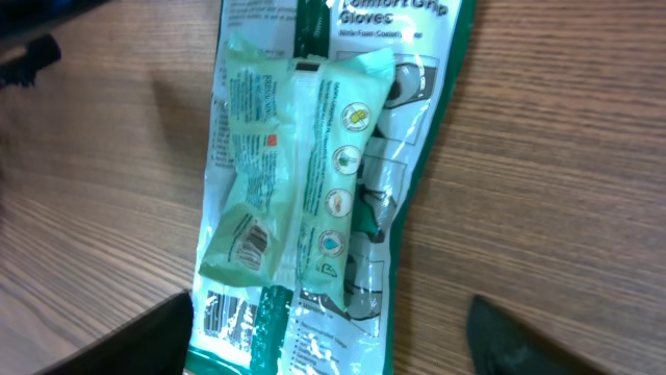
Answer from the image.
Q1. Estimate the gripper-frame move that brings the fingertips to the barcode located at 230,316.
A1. Shift 62 millimeters left, 88 millimeters down and 84 millimeters forward.

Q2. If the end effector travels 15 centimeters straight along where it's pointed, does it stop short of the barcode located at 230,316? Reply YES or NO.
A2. NO

